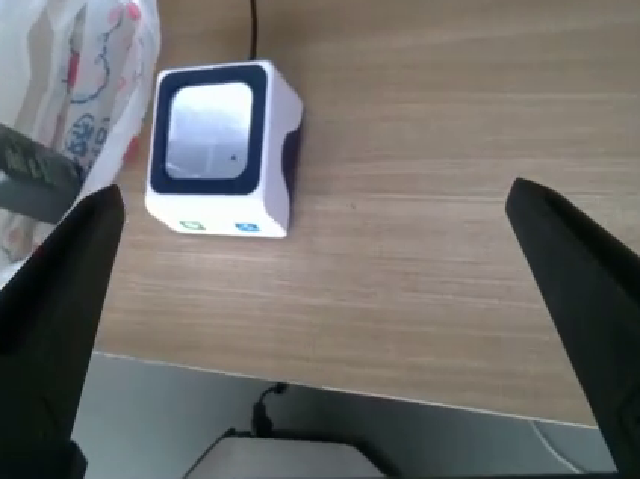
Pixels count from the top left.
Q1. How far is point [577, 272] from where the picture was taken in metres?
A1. The distance from the camera to point [577, 272] is 0.096 m.

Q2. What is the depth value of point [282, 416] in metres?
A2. The distance from the camera to point [282, 416] is 1.074 m.

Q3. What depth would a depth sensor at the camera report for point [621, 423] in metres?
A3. From where the picture was taken, point [621, 423] is about 0.086 m away.

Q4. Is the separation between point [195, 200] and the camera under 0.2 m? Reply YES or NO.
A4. NO

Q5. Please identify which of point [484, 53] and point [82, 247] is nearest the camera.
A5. Between point [484, 53] and point [82, 247], the one that comes first in depth is point [82, 247].

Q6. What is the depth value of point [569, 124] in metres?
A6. The distance from the camera to point [569, 124] is 0.340 m.

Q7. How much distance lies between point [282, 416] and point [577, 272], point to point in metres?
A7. Taking depth into account, point [282, 416] and point [577, 272] are 1.056 m apart.

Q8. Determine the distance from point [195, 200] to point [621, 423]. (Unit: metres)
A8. As the crow flies, point [195, 200] to point [621, 423] is 0.281 m.

